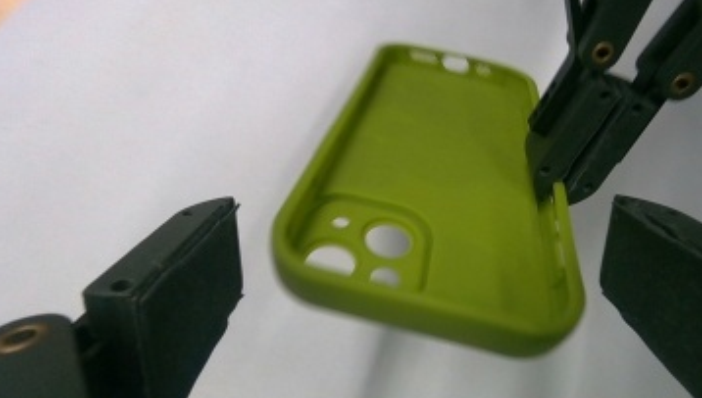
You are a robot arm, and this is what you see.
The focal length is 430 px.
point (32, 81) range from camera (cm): 30.4
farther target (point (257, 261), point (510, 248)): point (257, 261)
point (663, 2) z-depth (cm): 23.5
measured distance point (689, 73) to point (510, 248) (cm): 6.7
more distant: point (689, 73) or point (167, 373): point (689, 73)
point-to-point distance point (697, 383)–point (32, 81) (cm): 38.3
